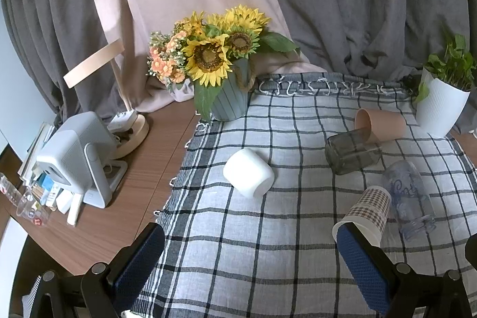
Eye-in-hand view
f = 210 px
[request] If an outpainting tool extended the scene outward past the brown patterned paper cup seen at x=368, y=213, away from the white cup seen at x=250, y=175, which border would grow, left or right?
[reply] right
[request] Suppose a hand passes sideways just in front of the lens, blocking the white cup seen at x=250, y=175 earlier than the brown patterned paper cup seen at x=368, y=213. From which side, right or left, did it enter?
[reply] left
